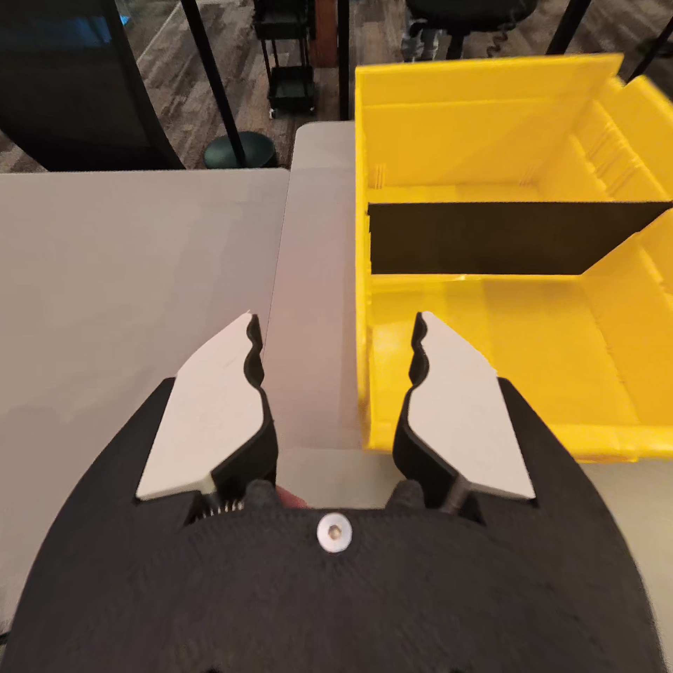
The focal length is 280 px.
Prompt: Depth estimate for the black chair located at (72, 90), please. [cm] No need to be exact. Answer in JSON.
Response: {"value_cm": 54}

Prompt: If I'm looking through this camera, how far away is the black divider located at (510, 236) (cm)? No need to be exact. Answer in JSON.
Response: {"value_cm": 21}

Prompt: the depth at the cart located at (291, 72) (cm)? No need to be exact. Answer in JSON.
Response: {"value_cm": 174}

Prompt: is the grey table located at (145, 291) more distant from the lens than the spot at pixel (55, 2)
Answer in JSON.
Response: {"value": false}

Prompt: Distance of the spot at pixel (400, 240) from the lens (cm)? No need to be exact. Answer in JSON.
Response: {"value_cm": 21}

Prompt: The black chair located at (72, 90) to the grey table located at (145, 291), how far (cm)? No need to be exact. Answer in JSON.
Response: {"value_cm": 54}

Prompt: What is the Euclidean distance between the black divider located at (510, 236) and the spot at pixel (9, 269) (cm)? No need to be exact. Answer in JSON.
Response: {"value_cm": 56}

